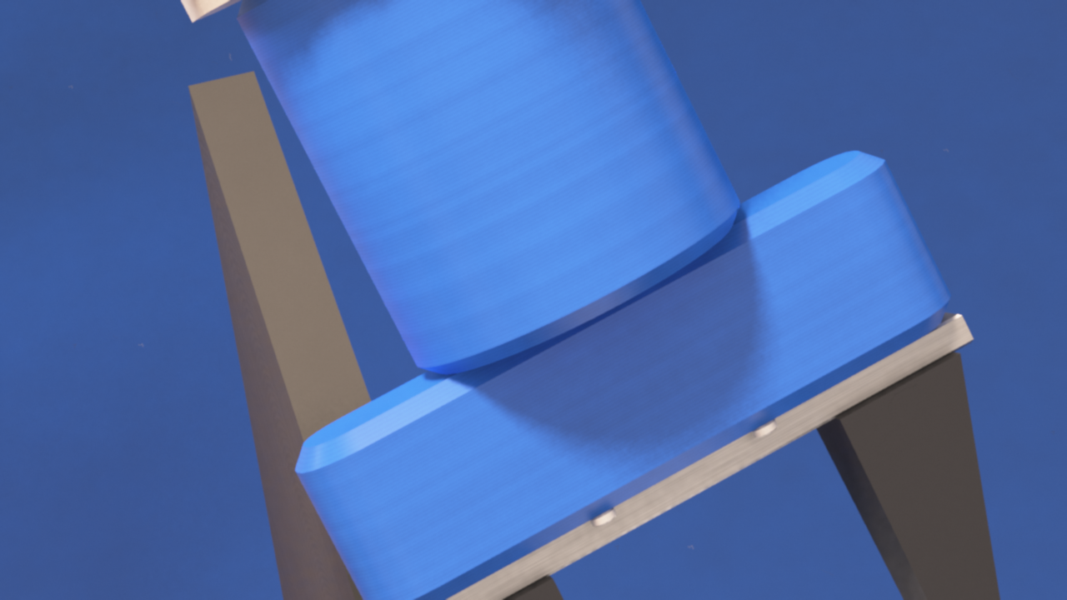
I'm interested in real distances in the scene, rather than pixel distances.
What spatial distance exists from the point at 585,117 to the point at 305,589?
39.6 cm

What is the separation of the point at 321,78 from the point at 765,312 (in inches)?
3.60

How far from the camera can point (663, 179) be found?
468 mm

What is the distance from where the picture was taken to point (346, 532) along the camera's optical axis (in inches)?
18.93

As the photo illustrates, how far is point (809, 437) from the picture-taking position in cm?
211.6

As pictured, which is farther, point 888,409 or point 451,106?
point 888,409

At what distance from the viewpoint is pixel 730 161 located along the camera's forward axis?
2357mm

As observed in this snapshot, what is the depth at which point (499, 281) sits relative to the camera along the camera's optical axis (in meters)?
0.46

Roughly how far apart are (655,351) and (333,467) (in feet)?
0.20

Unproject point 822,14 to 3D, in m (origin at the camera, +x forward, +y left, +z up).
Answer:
(2.499, -0.268, 0.265)

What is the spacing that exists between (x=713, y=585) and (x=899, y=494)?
1525 millimetres

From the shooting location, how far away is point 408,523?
0.48 metres

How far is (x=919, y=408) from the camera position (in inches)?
19.62

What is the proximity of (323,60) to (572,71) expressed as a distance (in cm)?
4.3

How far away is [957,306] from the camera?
2.21 meters

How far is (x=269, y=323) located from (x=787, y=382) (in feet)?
0.86

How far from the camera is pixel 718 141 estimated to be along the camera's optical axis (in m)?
2.38

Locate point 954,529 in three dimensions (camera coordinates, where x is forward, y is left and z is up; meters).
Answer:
(0.502, -0.078, -0.043)

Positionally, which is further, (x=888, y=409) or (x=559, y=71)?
(x=888, y=409)

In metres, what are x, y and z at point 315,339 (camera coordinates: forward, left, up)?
(0.721, 0.058, -0.011)
